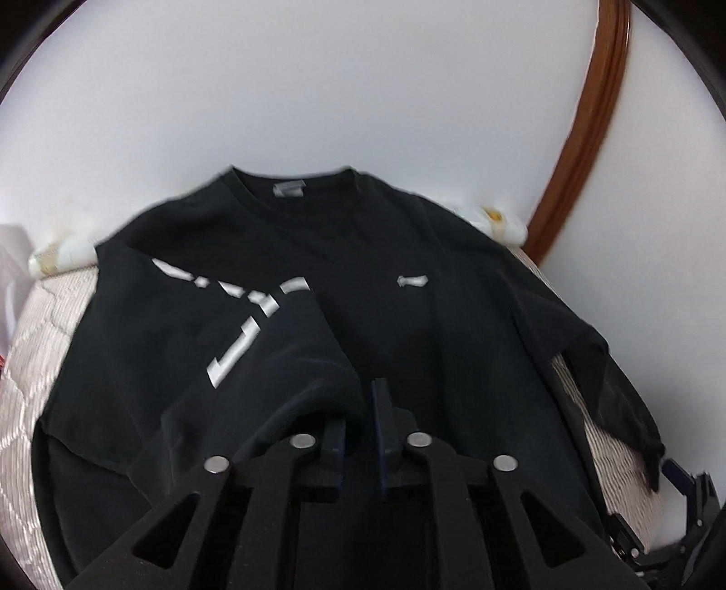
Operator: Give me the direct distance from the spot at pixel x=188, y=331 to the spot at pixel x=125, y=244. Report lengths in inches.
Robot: About 6 inches.
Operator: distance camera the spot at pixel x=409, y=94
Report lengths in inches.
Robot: The spot at pixel x=409, y=94 sits about 11 inches away.
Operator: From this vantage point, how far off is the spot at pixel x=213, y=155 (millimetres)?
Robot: It's 270 millimetres away.
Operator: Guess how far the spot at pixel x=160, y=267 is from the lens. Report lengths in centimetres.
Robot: Roughly 24 centimetres.
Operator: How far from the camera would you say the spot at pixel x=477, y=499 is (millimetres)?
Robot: The spot at pixel x=477, y=499 sits about 60 millimetres away.
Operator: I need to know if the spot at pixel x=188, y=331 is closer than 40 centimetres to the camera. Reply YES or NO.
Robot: YES
